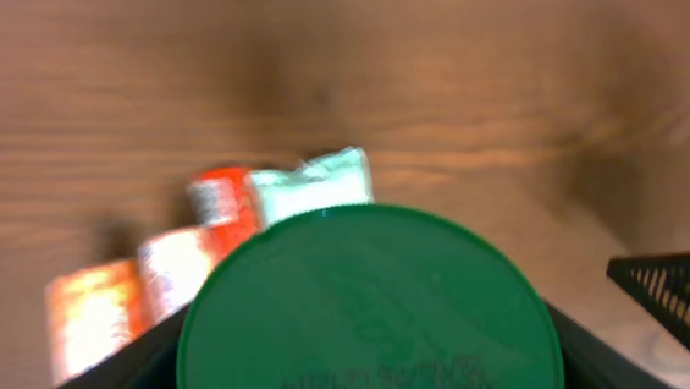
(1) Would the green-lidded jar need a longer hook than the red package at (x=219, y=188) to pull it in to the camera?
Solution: no
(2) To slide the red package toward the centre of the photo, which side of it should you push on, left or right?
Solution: left
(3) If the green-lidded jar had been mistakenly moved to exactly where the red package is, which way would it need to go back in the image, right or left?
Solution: right
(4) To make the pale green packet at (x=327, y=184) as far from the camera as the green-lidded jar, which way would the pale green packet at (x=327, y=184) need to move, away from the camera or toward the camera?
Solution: toward the camera
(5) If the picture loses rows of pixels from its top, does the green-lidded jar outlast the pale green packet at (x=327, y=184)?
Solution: yes
